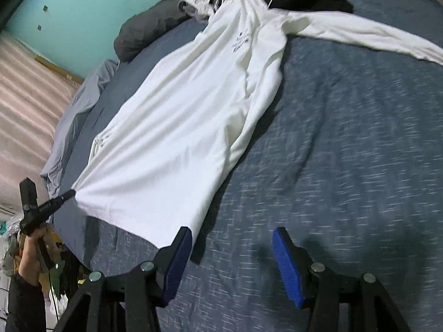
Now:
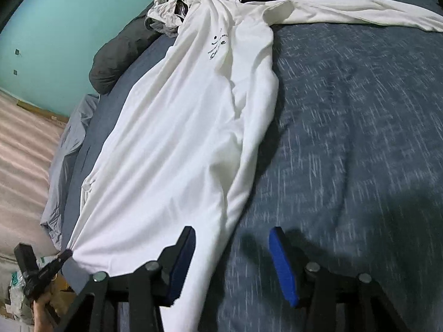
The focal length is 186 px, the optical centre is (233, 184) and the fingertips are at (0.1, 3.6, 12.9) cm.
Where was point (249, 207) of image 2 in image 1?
[243, 160]
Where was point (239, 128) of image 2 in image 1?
[246, 106]
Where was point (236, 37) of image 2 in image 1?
[257, 37]
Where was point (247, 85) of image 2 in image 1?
[258, 77]
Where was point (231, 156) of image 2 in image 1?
[237, 123]
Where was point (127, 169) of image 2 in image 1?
[143, 128]
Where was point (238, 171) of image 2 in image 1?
[239, 133]
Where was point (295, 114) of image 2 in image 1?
[287, 103]
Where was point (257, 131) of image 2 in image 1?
[258, 109]
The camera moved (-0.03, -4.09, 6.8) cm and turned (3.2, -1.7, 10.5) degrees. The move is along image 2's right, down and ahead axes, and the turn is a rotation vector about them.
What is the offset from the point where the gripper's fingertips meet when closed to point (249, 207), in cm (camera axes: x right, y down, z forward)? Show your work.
Same point in image 1: (243, 160)
Lens distortion: small
Without the rotation = (243, 160) rotated by (-3.2, 1.7, -10.5) degrees = (245, 168)
Disparity in y = 168 - 207 = -39 px
Pixels from centre = 168 - 184 = -16 px
Depth = (focal length * move down - pixels from centre * move ahead) / disparity = (186 * (-4.09) - (-16) * 6.8) / (-39) = (-760.74 - (-108.8)) / (-39) = -651.94 / (-39) = 16.7 cm
Right of the camera = (x - centre x) * depth / focal length = (249 - 233) * 16.7 / 186 = 1.4 cm
Down from the camera = (y - centre y) * depth / focal length = (207 - 184) * 16.7 / 186 = 2.1 cm
Offset = (right, down, depth) - fingertips = (1.4, 2.1, 16.7) - (0.1, 3.6, 12.9) = (1.3, -1.5, 3.8) cm
Between the fingers? no
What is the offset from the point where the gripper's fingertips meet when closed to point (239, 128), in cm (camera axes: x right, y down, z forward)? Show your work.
Same point in image 1: (246, 106)
Lens distortion: too large to triangulate
Depth by eye: about 17.8 cm
Right of the camera: about 0.6 cm
Down from the camera: about -5.6 cm
Offset = (right, down, depth) - fingertips = (0.6, -5.6, 17.8) - (0.1, 3.6, 12.9) = (0.5, -9.2, 4.9) cm
Between the fingers? no
